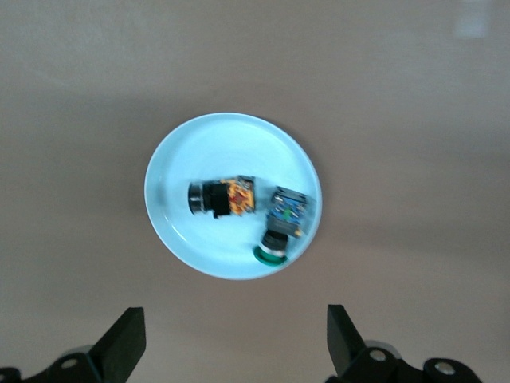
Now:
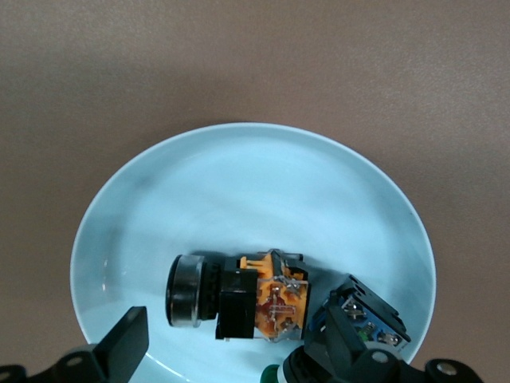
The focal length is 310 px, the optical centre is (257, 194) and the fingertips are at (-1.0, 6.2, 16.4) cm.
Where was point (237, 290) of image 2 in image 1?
[219, 191]
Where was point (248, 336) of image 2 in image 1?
[227, 213]
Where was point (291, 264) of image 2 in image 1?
[246, 179]
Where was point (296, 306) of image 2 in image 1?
[248, 196]
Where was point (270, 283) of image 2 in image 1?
[234, 186]
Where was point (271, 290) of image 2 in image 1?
[235, 190]
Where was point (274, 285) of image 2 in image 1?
[236, 187]
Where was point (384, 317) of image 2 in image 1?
[295, 199]
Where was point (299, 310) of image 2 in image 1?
[250, 198]
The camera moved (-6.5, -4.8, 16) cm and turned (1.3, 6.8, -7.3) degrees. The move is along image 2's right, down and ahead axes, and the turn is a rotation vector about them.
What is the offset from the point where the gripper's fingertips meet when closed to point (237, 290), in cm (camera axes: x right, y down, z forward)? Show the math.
Same point in image 1: (219, 191)
Lens distortion: small
Corrected for the turn = (219, 191) rotated by (-1.3, -6.8, 7.3) degrees = (181, 191)
Parallax in y = 191 - 290 = -99 px
Pixels from centre = 191 - 194 = -3 px
Depth = (focal length × move down - pixels from centre × move ahead) / parallax = (310 × (-4.8) - (-3) × 16) / (-99) = (-1488 - (-48)) / (-99) = -1440 / (-99) = 14.5 cm
Right of the camera = (x - centre x) × depth / focal length = (237 - 257) × 14.5 / 310 = -0.9 cm
Down from the camera = (y - centre y) × depth / focal length = (290 - 194) × 14.5 / 310 = 4.5 cm
From the fingertips = (right, down, depth) - fingertips = (-0.9, 4.5, 14.5) - (-1.0, 6.2, 16.4) = (0.1, -1.7, -1.9) cm
Between the fingers? no
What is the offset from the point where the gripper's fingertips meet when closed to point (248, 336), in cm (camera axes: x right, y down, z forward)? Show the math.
Same point in image 1: (227, 213)
Lens distortion: small
Corrected for the turn = (227, 213) rotated by (-1.3, -6.8, 7.3) degrees = (187, 214)
Parallax in y = 214 - 336 = -122 px
Pixels from centre = 214 - 194 = 20 px
Depth = (focal length × move down - pixels from centre × move ahead) / parallax = (310 × (-4.8) - 20 × 16) / (-122) = (-1488 - 320) / (-122) = -1808 / (-122) = 14.8 cm
Right of the camera = (x - centre x) × depth / focal length = (248 - 257) × 14.8 / 310 = -0.4 cm
Down from the camera = (y - centre y) × depth / focal length = (336 - 194) × 14.8 / 310 = 6.8 cm
From the fingertips = (right, down, depth) - fingertips = (-0.4, 6.8, 14.8) - (-1.0, 6.2, 16.4) = (0.6, 0.6, -1.6) cm
Between the fingers? yes
